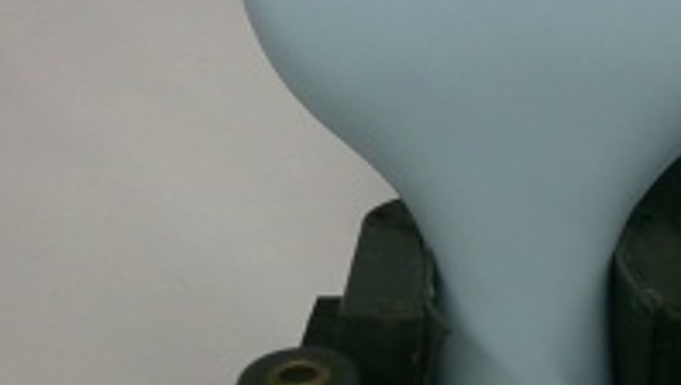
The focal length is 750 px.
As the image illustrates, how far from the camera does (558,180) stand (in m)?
0.08

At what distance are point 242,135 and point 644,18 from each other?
25.6cm

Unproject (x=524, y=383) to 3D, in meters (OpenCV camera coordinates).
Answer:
(0.021, 0.021, 0.081)

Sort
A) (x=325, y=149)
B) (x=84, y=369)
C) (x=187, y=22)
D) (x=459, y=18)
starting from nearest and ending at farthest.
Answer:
(x=459, y=18), (x=84, y=369), (x=325, y=149), (x=187, y=22)

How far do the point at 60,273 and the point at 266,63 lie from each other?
12.2 centimetres

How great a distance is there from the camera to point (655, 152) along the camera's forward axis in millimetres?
78

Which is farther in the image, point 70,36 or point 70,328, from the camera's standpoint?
point 70,36

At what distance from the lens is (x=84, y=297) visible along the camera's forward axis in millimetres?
282

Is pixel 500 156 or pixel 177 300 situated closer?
pixel 500 156

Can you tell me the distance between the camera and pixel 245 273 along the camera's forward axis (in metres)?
0.28

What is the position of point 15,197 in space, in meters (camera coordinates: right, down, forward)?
(-0.124, 0.002, 0.310)

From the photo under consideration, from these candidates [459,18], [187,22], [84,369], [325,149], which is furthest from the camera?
[187,22]

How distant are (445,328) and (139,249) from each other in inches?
8.88

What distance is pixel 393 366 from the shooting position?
0.244 ft

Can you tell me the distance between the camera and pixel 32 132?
329mm

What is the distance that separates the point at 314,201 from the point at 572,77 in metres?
0.23

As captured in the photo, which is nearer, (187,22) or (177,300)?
(177,300)

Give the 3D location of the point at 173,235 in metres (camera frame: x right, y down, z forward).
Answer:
(-0.061, 0.017, 0.294)

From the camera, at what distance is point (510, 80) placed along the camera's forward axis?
0.247 feet

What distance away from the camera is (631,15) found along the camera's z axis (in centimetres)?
7.2

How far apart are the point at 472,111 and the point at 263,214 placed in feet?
0.73

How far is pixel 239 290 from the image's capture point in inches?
10.94

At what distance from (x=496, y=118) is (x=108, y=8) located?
0.33 m
